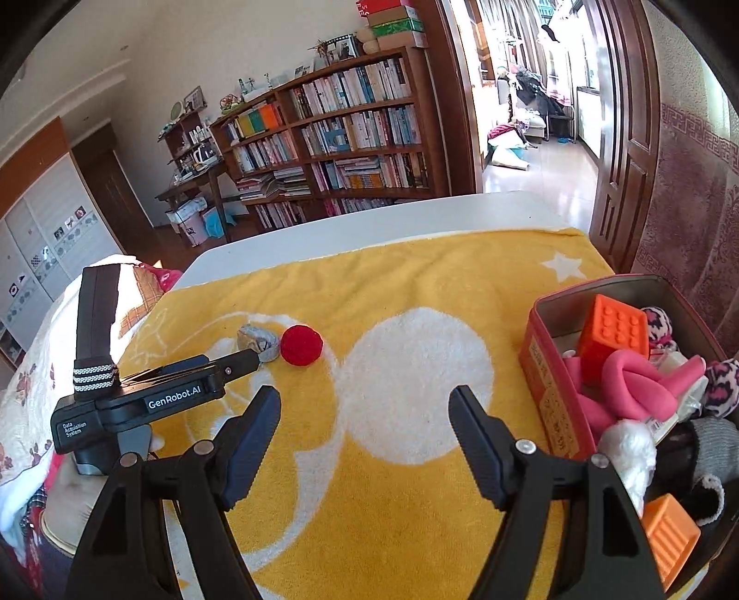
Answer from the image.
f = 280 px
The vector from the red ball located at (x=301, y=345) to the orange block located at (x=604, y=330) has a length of 10.1 inches.
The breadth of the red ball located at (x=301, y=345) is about 1.6 inches.
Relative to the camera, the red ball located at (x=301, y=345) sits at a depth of 10.2 inches.
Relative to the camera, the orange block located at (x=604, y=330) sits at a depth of 5.9 inches.
